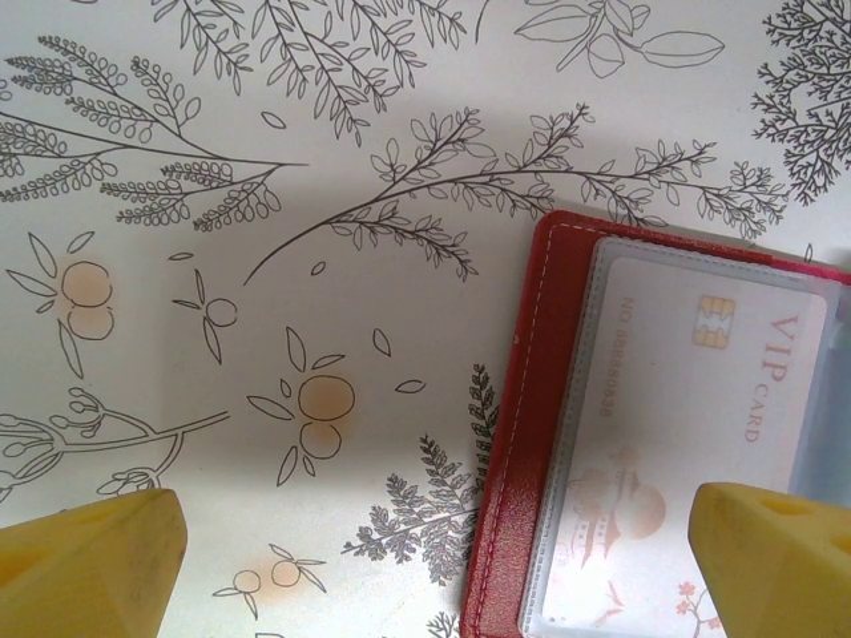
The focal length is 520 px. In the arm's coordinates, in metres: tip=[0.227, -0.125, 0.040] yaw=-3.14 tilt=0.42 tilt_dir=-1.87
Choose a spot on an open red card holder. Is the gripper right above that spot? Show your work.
Open red card holder: at (512, 439)
Spot straight below the gripper: (423, 458)
Error right in the picture ~ 0.021 m
Error up in the picture ~ 0.005 m
Picture right, in the arm's axes = (cos(yaw), sin(yaw)) = (cos(-3.14), sin(-3.14)) = (-1.000, -0.002)
Picture up, in the arm's axes = (-sin(yaw), cos(yaw)) = (0.002, -1.000)
Move = error right * picture right + error up * picture up = 0.021 * (-1.000, -0.002) + 0.005 * (0.002, -1.000) = (-0.021, -0.005) m
Target = tip + move = (0.227, -0.125) + (-0.021, -0.005) = (0.206, -0.130) m
Length of the move = sqrt((-0.021)**2 + (-0.005)**2) = 0.022 m
Lined up (within 0.02 m)? 0.022 >= 0.02, so no
